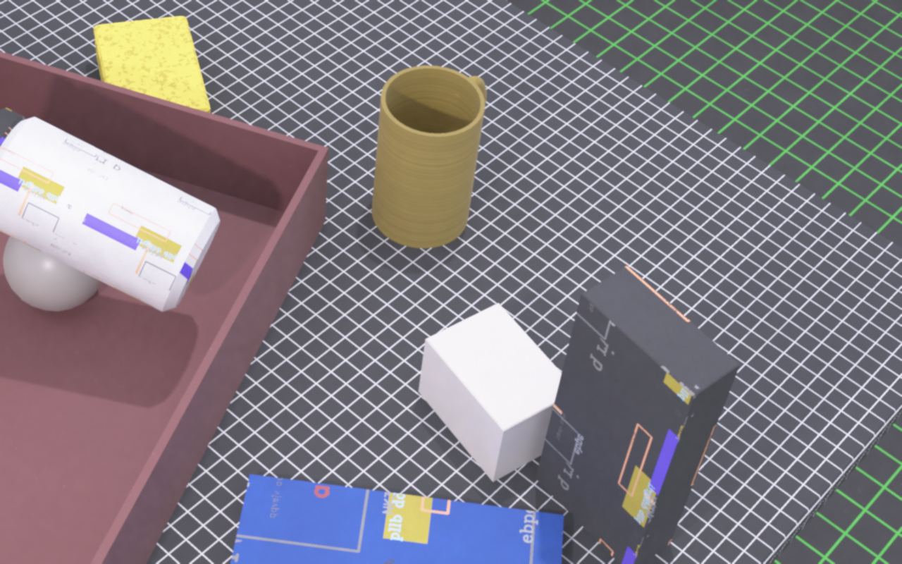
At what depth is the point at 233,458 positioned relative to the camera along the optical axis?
38.01 inches

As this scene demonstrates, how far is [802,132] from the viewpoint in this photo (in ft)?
7.899

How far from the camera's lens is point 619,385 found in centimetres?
85.0

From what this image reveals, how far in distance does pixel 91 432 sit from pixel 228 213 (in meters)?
0.210

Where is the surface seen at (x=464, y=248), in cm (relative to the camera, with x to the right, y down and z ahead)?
(1.0, -2.4, 110.3)

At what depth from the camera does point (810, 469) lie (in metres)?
1.003

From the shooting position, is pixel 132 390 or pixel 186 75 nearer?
pixel 132 390

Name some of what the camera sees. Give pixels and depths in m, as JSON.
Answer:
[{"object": "box", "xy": [632, 416], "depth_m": 0.853}]

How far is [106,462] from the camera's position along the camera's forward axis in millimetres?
951

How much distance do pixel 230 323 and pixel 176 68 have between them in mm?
285

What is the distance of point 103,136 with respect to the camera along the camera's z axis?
43.58 inches

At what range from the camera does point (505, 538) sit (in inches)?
36.66

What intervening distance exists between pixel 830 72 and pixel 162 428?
5.899 ft

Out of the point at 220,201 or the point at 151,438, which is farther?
the point at 220,201

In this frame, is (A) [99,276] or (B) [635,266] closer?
(A) [99,276]

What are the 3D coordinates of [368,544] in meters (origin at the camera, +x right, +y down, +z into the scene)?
(-0.050, 0.160, 0.919)

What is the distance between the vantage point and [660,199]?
3.791 feet

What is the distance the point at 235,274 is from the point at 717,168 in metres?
0.390
